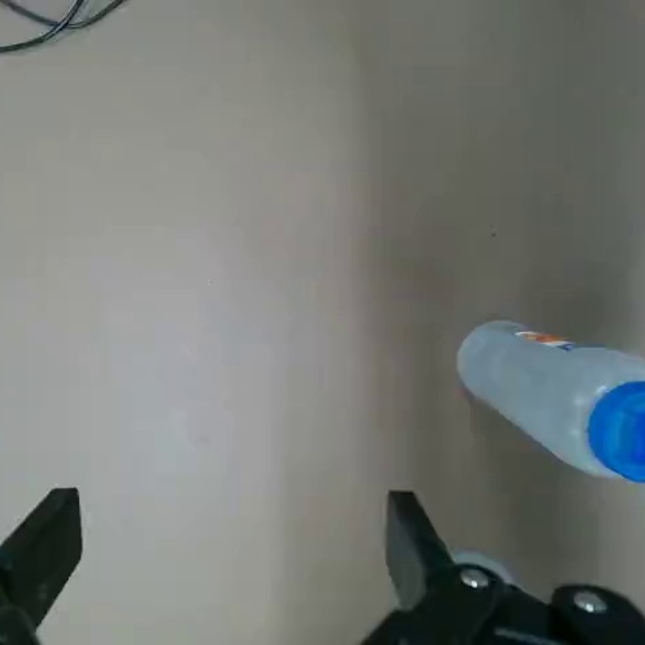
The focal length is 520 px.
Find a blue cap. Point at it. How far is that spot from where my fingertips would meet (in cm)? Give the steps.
Where the fingertips would meet: at (236, 499), depth ≈ 15.6 cm
Blue cap: at (640, 426), depth ≈ 31.7 cm
Ahead = object depth - fingertip depth = 31.7 - 15.6 = 16.1 cm
Right of the fingertips ≈ 23.9 cm
Down from the fingertips ≈ 0.9 cm
Total distance = √(ahead² + right² + down²) = √(16.1² + 23.9² + 0.9²) = 28.8 cm
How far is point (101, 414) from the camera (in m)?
0.589
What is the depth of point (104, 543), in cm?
61.1
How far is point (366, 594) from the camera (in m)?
0.603
